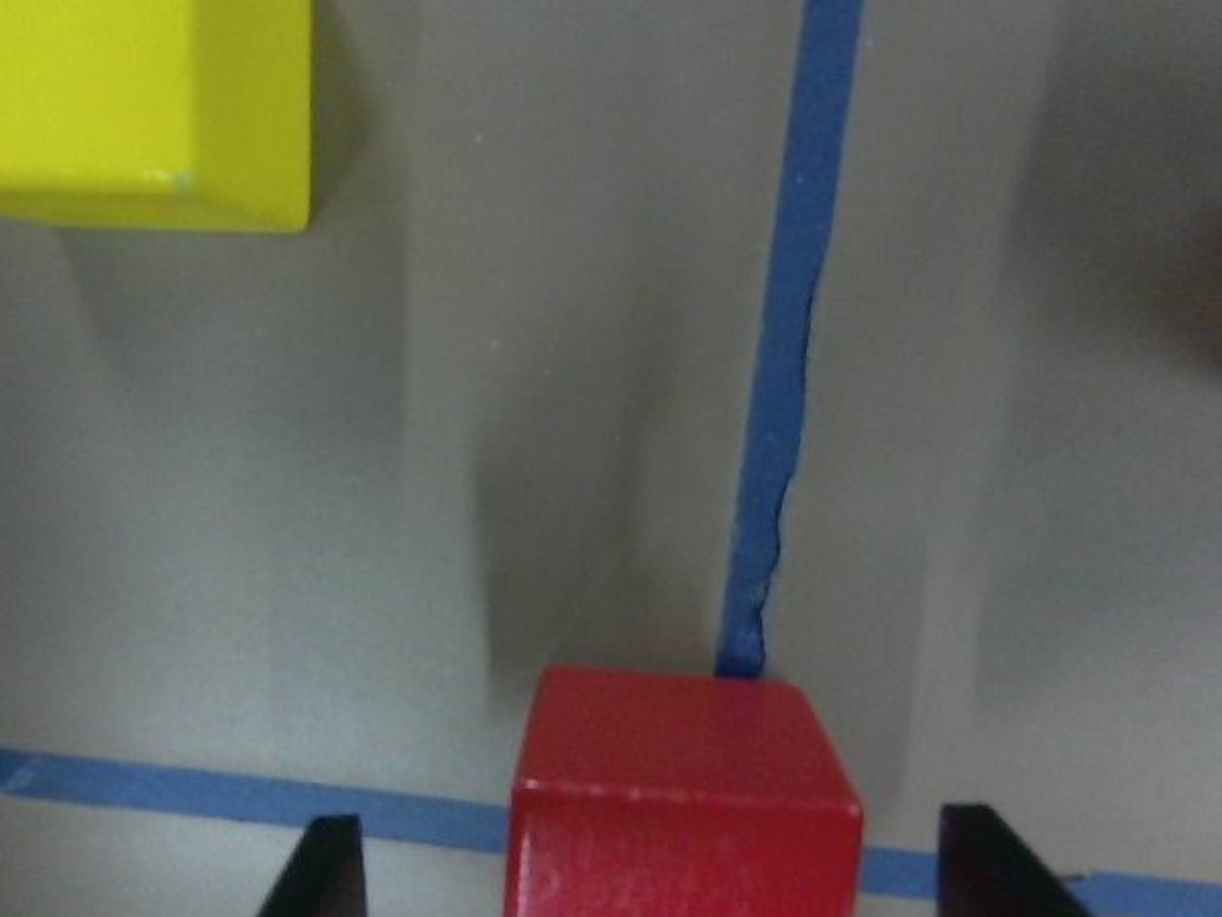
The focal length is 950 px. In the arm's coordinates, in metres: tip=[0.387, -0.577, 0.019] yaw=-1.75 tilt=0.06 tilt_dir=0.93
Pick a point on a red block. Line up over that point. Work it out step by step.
Red block: at (681, 828)
Going straight down, the gripper lands at: (644, 830)
Error right in the image ≈ 0.005 m
Error up in the image ≈ 0.013 m
Image right, in the arm's axes = (cos(yaw), sin(yaw)) = (cos(-1.75), sin(-1.75)) = (-0.178, -0.984)
Image up, in the arm's axes = (-sin(yaw), cos(yaw)) = (0.984, -0.178)
Move = error right × image right + error up × image up = 0.005 × (-0.178, -0.984) + 0.013 × (0.984, -0.178) = (0.012, -0.007) m
New position = tip + move = (0.387, -0.577) + (0.012, -0.007) = (0.399, -0.584) m
Distance to move = √(0.012² + (-0.007)²) = 0.014 m
Already lined up (within 0.02 m)? 0.014 < 0.02, so yes
